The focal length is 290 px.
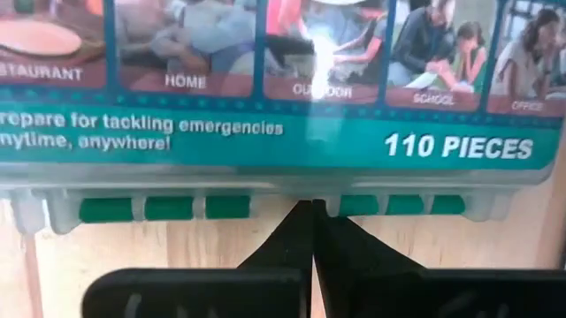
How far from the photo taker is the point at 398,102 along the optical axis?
7.2cm

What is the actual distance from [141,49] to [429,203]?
0.088 meters

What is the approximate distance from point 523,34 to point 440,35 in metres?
0.023

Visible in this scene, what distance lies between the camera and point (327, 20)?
6.5 cm

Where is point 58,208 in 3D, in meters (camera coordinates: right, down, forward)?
(-0.057, 0.012, 0.072)

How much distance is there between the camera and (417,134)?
0.245 feet

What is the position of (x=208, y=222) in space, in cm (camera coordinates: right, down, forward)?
(-2.9, 2.3, 10.9)

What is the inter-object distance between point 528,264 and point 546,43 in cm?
12.0

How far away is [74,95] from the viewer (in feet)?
0.197

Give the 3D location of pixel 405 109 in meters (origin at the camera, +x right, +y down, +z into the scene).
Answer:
(0.031, -0.013, 0.073)

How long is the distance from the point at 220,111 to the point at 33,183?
46 millimetres

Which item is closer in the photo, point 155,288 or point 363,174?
point 155,288

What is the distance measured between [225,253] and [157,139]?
0.063 meters

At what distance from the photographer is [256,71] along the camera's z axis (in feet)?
0.214

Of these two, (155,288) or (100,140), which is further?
(100,140)

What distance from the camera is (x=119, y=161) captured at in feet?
0.214

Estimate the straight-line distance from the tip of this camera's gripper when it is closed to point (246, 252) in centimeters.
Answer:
3.1

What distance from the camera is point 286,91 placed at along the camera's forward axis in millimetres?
67

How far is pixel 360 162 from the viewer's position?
0.074 m

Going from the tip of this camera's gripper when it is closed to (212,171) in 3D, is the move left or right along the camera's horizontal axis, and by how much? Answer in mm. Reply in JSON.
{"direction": "left", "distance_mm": 28}

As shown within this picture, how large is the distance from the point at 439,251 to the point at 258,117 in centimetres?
11.4

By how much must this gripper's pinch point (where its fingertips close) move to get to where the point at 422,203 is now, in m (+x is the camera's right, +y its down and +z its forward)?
(0.032, -0.005, -0.021)

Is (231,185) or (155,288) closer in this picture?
(155,288)

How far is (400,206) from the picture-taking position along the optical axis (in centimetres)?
8.7

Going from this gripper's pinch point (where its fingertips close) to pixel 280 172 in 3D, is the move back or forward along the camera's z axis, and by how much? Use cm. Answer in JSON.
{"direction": "back", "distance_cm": 3.6}
